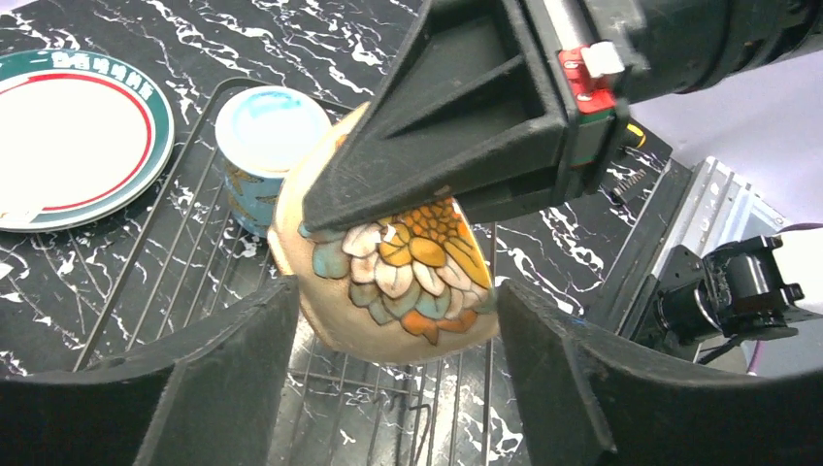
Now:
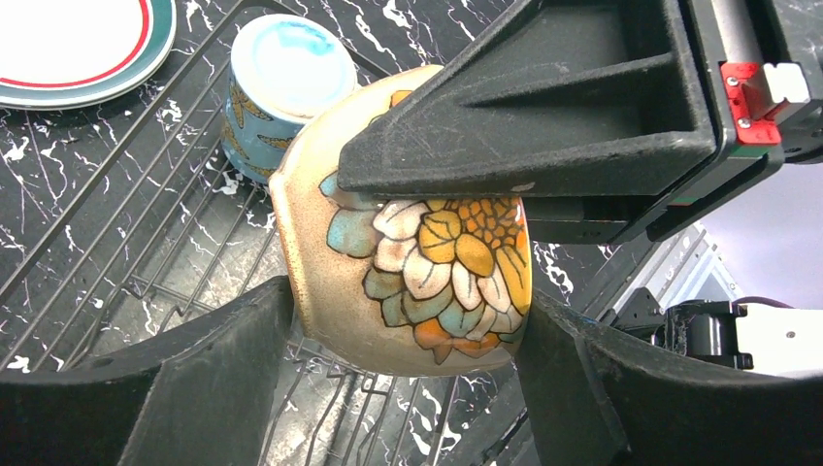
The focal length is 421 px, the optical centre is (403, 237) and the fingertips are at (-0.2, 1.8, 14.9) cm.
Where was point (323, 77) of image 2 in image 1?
[299, 129]
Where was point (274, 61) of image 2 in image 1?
[253, 130]
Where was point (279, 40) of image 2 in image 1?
[251, 112]
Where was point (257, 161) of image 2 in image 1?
[264, 220]
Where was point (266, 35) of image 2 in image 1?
[241, 110]
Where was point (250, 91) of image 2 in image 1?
[238, 162]
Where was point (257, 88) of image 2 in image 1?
[244, 157]
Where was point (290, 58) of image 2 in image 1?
[266, 123]
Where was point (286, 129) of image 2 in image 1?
[277, 185]
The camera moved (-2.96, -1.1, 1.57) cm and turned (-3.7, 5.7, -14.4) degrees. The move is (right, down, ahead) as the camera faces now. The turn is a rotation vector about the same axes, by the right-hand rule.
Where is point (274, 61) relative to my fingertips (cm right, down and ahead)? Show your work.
Same point in image 1: (253, 130)
Lens distortion: small
Corrected for the turn = (253, 130) rotated by (3.7, -5.7, 14.4) degrees = (238, 54)
Parallax in x = 238 − 274 = -36 px
Pixels from centre = 238 − 403 = -165 px
Depth = (focal length × move right − pixels from centre × move ahead) / parallax = (421 × (-2.96) − (-165) × 1.57) / (-36) = (-1246.16 − (-259.05)) / (-36) = -987.11 / (-36) = 27.4 cm
Right of the camera = (x − centre x) × depth / focal length = (274 − 403) × 27.4 / 421 = -8.4 cm
Down from the camera = (y − centre y) × depth / focal length = (61 − 237) × 27.4 / 421 = -11.5 cm
Offset = (right, down, depth) − fingertips = (-8.4, -11.5, 27.4) − (-0.2, 1.8, 14.9) = (-8.2, -13.3, 12.5) cm
Between the fingers? no
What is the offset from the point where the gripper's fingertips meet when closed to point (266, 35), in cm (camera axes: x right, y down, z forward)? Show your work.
Same point in image 1: (241, 110)
Lens distortion: small
Corrected for the turn = (241, 110) rotated by (3.7, -5.7, 14.4) degrees = (230, 29)
Parallax in x = 230 − 266 = -36 px
Pixels from centre = 230 − 403 = -173 px
Depth = (focal length × move right − pixels from centre × move ahead) / parallax = (421 × (-2.96) − (-173) × 1.57) / (-36) = (-1246.16 − (-271.61)) / (-36) = -974.55 / (-36) = 27.1 cm
Right of the camera ≈ -9.0 cm
Down from the camera ≈ -13.2 cm
Offset = (right, down, depth) − fingertips = (-9.0, -13.2, 27.1) − (-0.2, 1.8, 14.9) = (-8.8, -15.0, 12.2) cm
Between the fingers? no
